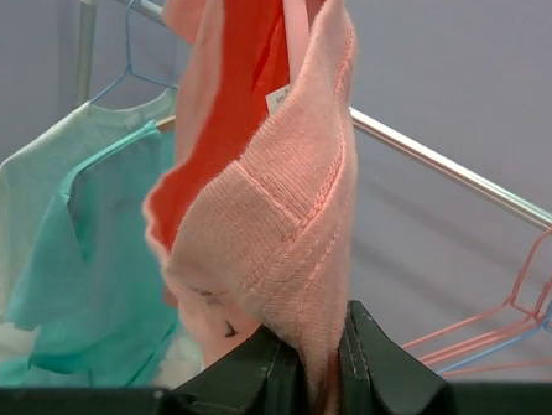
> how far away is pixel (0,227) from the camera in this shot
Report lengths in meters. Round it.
Approx. 0.64 meters.
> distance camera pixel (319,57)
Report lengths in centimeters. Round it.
Approx. 12 centimeters.
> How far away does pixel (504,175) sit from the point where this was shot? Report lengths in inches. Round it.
Approx. 25 inches.
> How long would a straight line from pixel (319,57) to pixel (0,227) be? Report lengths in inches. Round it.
Approx. 25 inches.
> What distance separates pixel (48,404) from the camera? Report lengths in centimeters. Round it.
Approx. 3 centimeters.
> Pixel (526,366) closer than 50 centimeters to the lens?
No.
